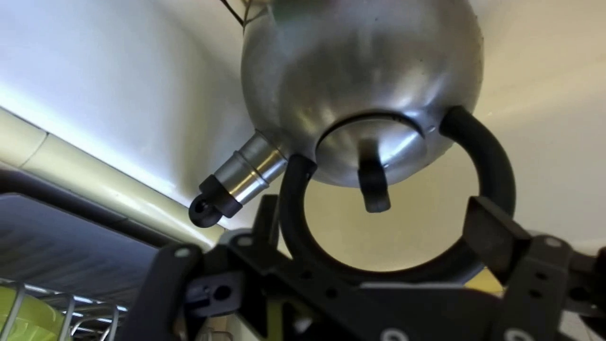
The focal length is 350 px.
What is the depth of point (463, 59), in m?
0.219
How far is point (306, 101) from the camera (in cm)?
22.6
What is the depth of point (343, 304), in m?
0.080
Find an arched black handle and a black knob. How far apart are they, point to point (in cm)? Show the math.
Arched black handle: at (499, 166), depth ≈ 19.4 cm
Black knob: at (373, 190), depth ≈ 21.7 cm
Gap across the image ≈ 6.7 cm
Depth gap = 21.7 − 19.4 = 2.3 cm
Distance = √(gap across the image² + depth gap²) = √(6.7² + 2.3²) = 7.1 cm
